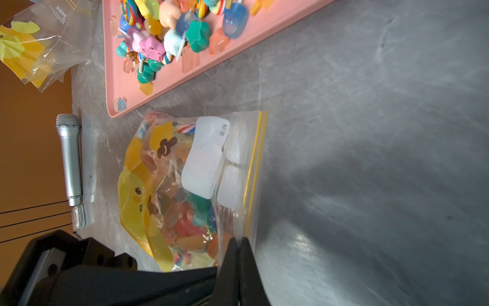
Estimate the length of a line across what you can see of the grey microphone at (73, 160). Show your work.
True size: about 23.1 cm
Endpoints: (66, 114), (80, 203)
Size in the image = sqrt((80 - 66)^2 + (203 - 114)^2) = 90 px
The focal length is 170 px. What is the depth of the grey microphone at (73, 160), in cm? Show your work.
Depth = focal length * true size / size in the image = 170 * 23.1 / 90 = 43.6 cm
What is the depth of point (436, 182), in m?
0.076
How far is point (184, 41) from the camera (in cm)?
16.5
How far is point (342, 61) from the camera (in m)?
0.096
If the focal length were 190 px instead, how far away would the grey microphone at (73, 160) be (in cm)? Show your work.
Depth = focal length * true size / size in the image = 190 * 23.1 / 90 = 48.8 cm
